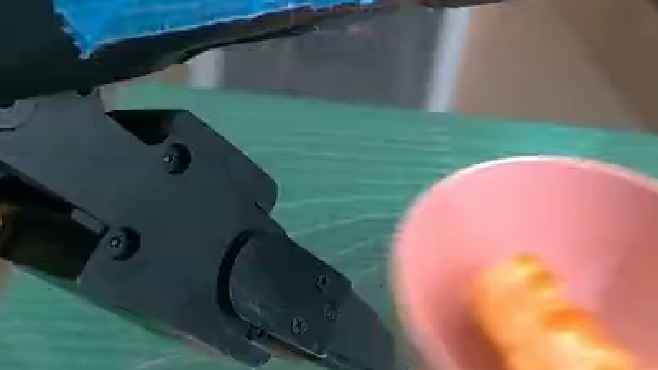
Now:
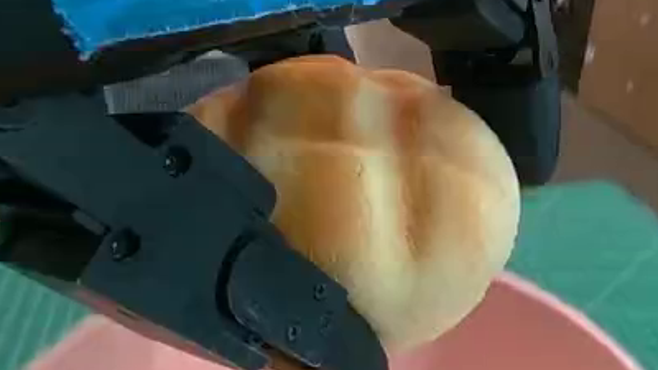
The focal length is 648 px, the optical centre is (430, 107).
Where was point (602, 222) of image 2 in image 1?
out of view
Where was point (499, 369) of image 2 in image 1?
out of view
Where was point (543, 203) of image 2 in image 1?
out of view
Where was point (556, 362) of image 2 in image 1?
out of view
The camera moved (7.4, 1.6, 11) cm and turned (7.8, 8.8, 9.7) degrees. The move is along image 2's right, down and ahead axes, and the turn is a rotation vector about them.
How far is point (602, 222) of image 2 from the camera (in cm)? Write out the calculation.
Same point in image 1: out of view, so can't triangulate
Depth by eye ≈ 48.6 cm
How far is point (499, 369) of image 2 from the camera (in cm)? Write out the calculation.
Same point in image 1: out of view, so can't triangulate
Depth by eye ≈ 25.1 cm
